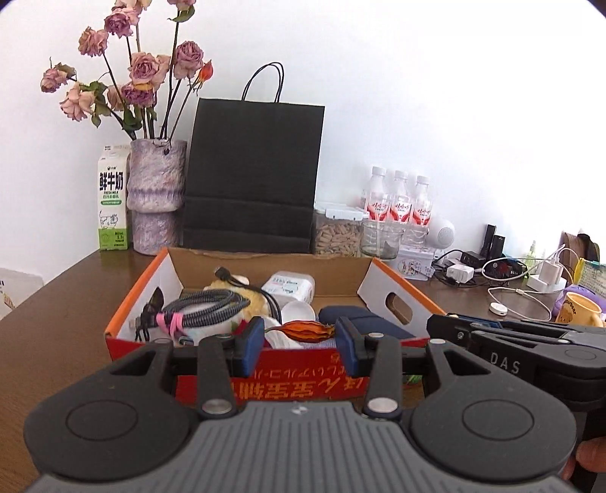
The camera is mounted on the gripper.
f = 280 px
1. Report the depth value at the black paper bag located at [253, 178].
(A) 26.9 cm
(B) 52.2 cm
B
2. What's the camera depth reading for the navy case located at [364, 316]?
(A) 31.8 cm
(B) 62.2 cm
(C) 16.3 cm
(D) 8.3 cm
A
3. Give me the depth of the seed jar located at [336, 231].
(A) 110.0 cm
(B) 29.6 cm
(C) 57.0 cm
C
4. Is the spot at [273, 392] farther from the camera than the milk carton located at [112, 205], or is it the other way around?
(A) the spot at [273, 392]
(B) the milk carton located at [112, 205]
B
5. Tell me how far into the scene the spot at [465, 294] sits, measured from the camera.
(A) 53.1 cm
(B) 16.3 cm
(C) 29.4 cm
A
6. Guess how far the spot at [355, 217] is from the lens.
(A) 126.6 cm
(B) 84.3 cm
(C) 56.1 cm
C
7. Is the spot at [238, 154] more distant from the camera than 70 cm?
(A) Yes
(B) No
B
